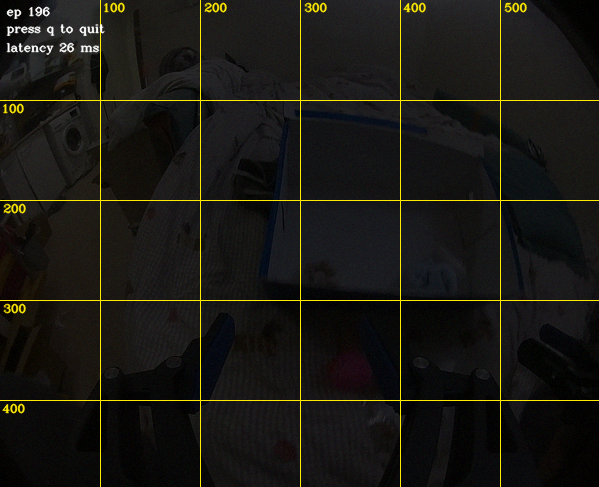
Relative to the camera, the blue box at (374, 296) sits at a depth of 20.1 cm.
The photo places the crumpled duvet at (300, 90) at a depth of 99.5 cm.
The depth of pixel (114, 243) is 99.4 cm.
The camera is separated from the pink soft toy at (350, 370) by 20.2 cm.
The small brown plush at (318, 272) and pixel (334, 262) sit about 3.2 cm from each other.
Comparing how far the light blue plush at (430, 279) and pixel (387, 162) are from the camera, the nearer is the light blue plush at (430, 279).
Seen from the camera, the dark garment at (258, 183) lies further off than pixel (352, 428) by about 23.9 cm.
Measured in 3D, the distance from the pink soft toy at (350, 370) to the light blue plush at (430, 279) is 15.9 cm.
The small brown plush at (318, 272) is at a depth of 30.0 cm.
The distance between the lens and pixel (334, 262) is 31.9 cm.
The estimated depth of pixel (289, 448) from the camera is 15.8 cm.
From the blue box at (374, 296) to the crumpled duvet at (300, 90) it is 120.9 cm.
